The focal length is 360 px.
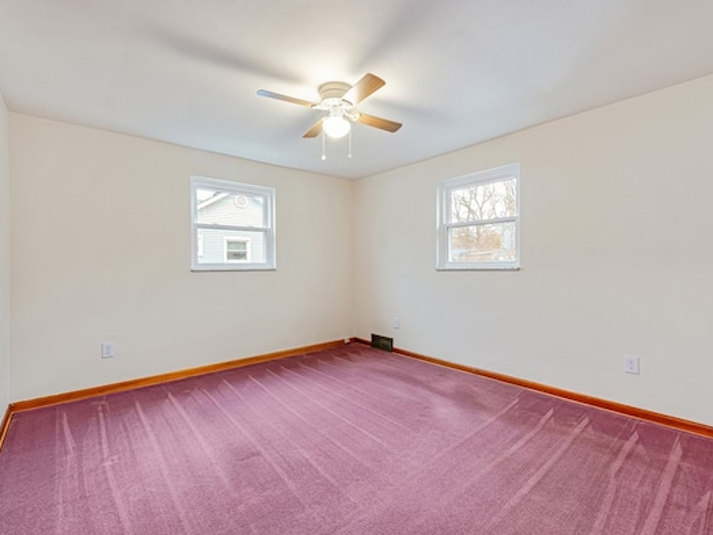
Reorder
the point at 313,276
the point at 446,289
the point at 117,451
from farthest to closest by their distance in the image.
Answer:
1. the point at 313,276
2. the point at 446,289
3. the point at 117,451

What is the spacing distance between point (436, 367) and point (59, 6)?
3.79 m

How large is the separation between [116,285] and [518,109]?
3.64 meters

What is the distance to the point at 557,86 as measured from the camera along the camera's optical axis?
2.31m

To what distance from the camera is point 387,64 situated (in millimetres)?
2076

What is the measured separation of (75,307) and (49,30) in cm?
212

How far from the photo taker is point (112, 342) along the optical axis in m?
3.25

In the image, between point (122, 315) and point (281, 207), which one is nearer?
point (122, 315)

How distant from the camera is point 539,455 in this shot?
81.8 inches

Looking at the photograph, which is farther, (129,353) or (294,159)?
(294,159)

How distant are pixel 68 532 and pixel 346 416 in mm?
1578

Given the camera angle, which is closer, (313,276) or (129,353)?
(129,353)

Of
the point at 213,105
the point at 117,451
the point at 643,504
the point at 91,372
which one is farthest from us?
the point at 91,372

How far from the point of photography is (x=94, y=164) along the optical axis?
10.3 feet

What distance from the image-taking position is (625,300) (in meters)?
2.60

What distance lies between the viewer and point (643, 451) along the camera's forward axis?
6.83ft

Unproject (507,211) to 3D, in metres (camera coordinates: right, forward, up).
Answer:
(1.43, 3.40, 0.53)

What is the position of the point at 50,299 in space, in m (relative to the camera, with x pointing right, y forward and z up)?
(-2.43, 2.99, -0.25)

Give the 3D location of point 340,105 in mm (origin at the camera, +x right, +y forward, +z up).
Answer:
(-100, 2313, 1035)

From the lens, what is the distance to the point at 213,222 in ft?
12.7

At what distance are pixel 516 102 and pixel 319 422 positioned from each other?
2.67 metres

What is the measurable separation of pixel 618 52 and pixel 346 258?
141 inches

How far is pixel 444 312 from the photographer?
12.8 ft
